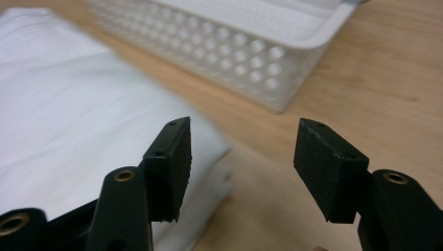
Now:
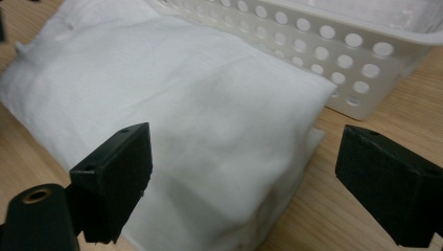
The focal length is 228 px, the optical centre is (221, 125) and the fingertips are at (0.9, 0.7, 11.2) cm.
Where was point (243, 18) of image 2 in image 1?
[183, 26]
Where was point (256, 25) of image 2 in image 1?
[192, 32]
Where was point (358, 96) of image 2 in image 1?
[274, 90]
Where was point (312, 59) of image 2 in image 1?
[236, 60]
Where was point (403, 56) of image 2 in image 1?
[291, 57]
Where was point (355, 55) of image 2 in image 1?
[262, 57]
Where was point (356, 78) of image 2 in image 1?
[269, 76]
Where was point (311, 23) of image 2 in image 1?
[230, 31]
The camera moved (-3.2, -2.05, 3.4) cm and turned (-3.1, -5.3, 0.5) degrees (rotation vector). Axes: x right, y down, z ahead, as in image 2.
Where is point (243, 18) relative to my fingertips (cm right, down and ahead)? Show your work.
Same point in image 1: (183, 26)
Lens distortion: small
Without the rotation = (183, 26) rotated by (3.1, 5.3, -0.5) degrees = (203, 12)
Shift in x = 203 − 243 = -40 px
Pixels from centre = 203 − 221 = -18 px
Depth = (focal length × move right − pixels from centre × move ahead) / shift = (228 × (-3.2) − (-18) × 3.4) / (-40) = (-729.6 − (-61.2)) / (-40) = -668.4 / (-40) = 16.7 cm
Right of the camera = (x − centre x) × depth / focal length = (243 − 221) × 16.7 / 228 = 1.6 cm
Down from the camera = (y − centre y) × depth / focal length = (18 − 125) × 16.7 / 228 = -7.8 cm
Offset = (right, down, depth) − fingertips = (1.6, -7.8, 16.7) − (0.9, 0.7, 11.2) = (0.7, -8.5, 5.5) cm
Between the fingers? no
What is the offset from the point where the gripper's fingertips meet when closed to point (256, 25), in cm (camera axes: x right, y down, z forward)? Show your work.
Same point in image 1: (192, 32)
Lens distortion: small
Without the rotation = (192, 32) rotated by (3.1, 5.3, -0.5) degrees = (212, 18)
Shift in x = 212 − 256 = -44 px
Pixels from centre = 212 − 221 = -9 px
Depth = (focal length × move right − pixels from centre × move ahead) / shift = (228 × (-3.2) − (-9) × 3.4) / (-44) = (-729.6 − (-30.6)) / (-44) = -699 / (-44) = 15.9 cm
Right of the camera = (x − centre x) × depth / focal length = (256 − 221) × 15.9 / 228 = 2.4 cm
Down from the camera = (y − centre y) × depth / focal length = (25 − 125) × 15.9 / 228 = -7.0 cm
Offset = (right, down, depth) − fingertips = (2.4, -7.0, 15.9) − (0.9, 0.7, 11.2) = (1.5, -7.7, 4.7) cm
Between the fingers? no
